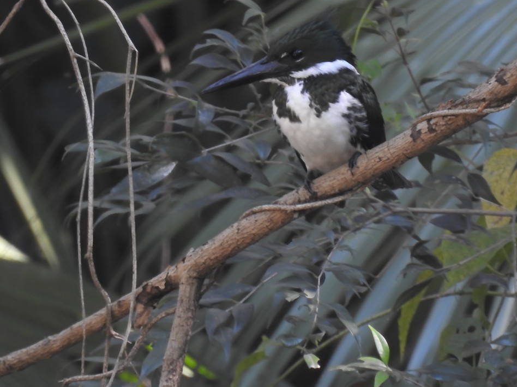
Input: Teleop here, how wide is the kingfisher so I can set the jaws (m)? No need to be exact. Answer in JSON.
Output: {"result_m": 0.07}
Input: Between the green leaf at (410,312) and the yellow-green leaf at (469,251), how far is it (m)? No need to be exact. Answer in JSON.
Output: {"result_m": 0.06}
Input: how long is the thing, the green leaf at (410,312)
Give it in m. No need to be exact. Answer in JSON.
Output: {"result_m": 0.06}
